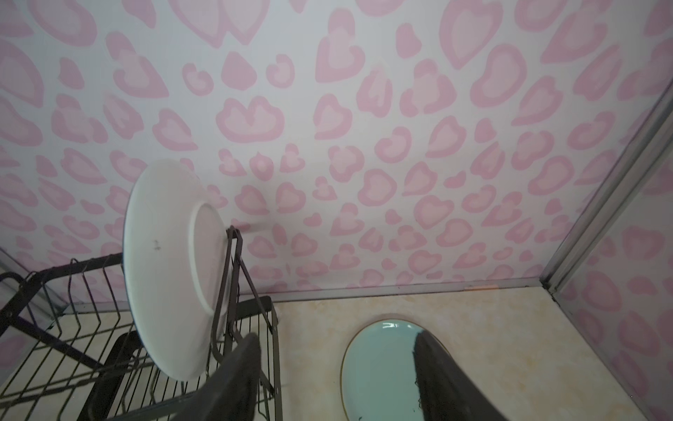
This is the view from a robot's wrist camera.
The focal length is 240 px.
how far forward must the claw go to be level with the pale blue-green plate located at (378, 363)
Answer in centimetres.
roughly 20.6 cm
Find the left/right offset of the pale blue-green plate located at (378, 363) relative to the tips of the gripper. Answer in centimetres.
8.0 cm to the right
In the hand cam, gripper up or down to aim squarely at the pale blue-green plate located at (378, 363)?
down
